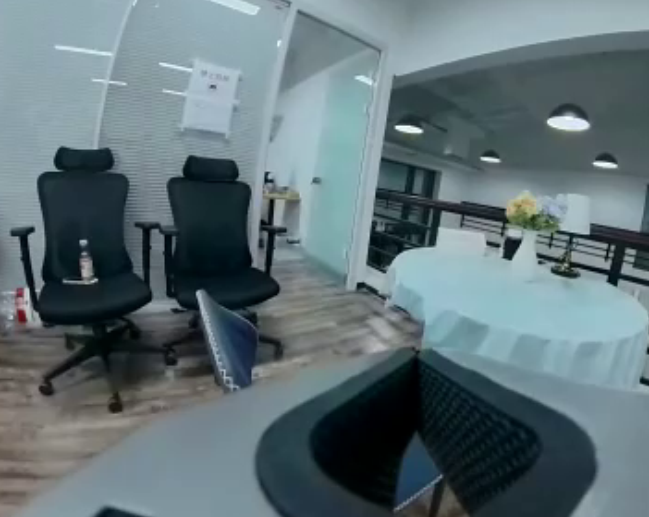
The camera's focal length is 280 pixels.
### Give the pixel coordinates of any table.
(x=522, y=314)

